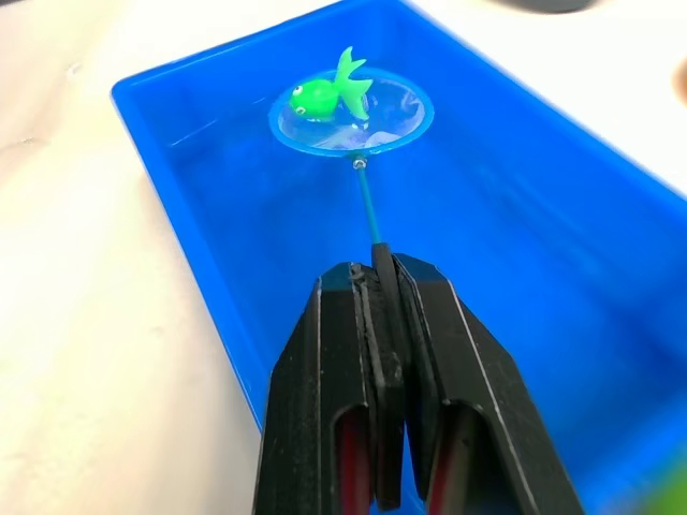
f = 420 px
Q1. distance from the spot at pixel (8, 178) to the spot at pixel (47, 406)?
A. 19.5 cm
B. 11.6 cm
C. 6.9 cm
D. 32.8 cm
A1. A

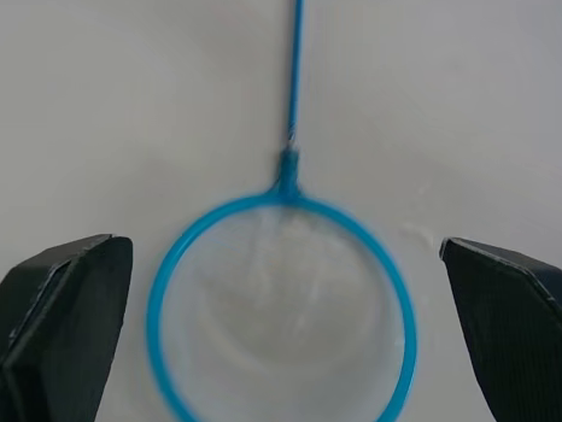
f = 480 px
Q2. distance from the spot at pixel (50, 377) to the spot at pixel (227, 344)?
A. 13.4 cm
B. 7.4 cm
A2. B

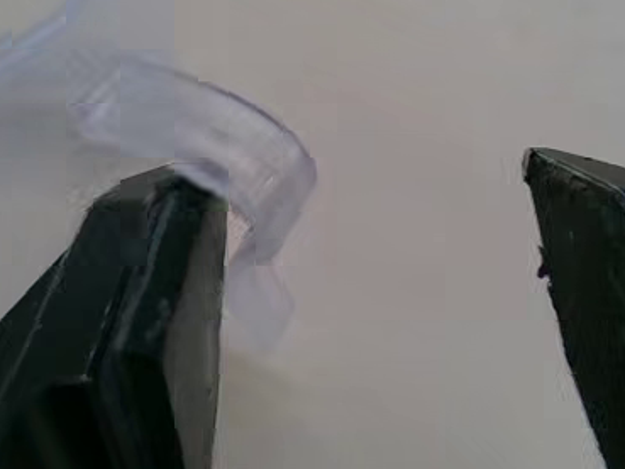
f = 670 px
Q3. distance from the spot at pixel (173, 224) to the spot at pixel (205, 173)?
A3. 1.4 cm

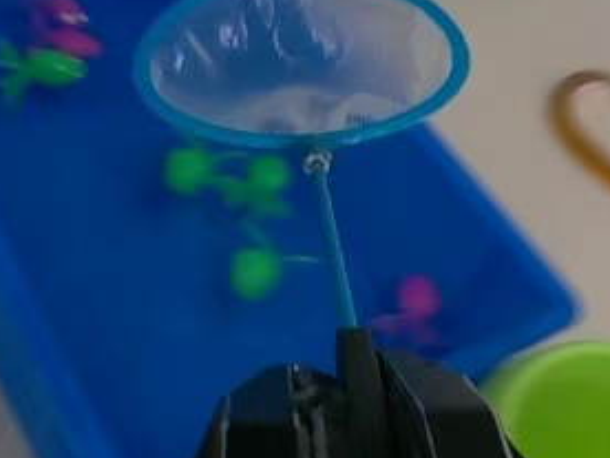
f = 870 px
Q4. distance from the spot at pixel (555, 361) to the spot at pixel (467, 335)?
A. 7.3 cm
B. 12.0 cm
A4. A

